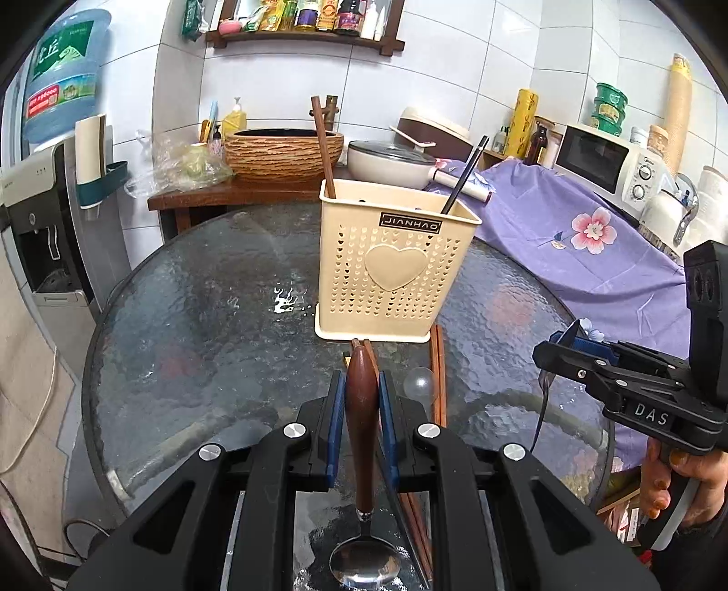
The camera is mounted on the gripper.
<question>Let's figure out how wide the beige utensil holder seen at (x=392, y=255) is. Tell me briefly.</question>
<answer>Around 13.1 cm, I'd say.</answer>
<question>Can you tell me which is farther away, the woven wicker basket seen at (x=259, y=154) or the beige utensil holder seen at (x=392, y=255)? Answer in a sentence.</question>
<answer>The woven wicker basket is deeper.</answer>
